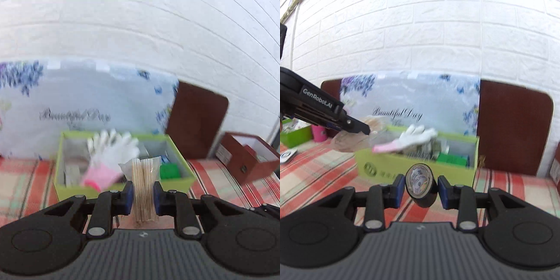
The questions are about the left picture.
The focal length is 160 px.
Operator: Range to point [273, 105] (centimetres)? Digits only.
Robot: 56.2
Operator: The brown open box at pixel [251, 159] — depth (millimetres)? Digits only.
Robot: 418
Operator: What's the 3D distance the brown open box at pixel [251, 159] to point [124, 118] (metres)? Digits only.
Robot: 0.410
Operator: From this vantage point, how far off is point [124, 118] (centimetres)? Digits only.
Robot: 38.7
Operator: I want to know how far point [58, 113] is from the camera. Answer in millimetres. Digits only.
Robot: 332
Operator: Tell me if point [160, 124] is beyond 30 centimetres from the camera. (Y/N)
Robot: Y
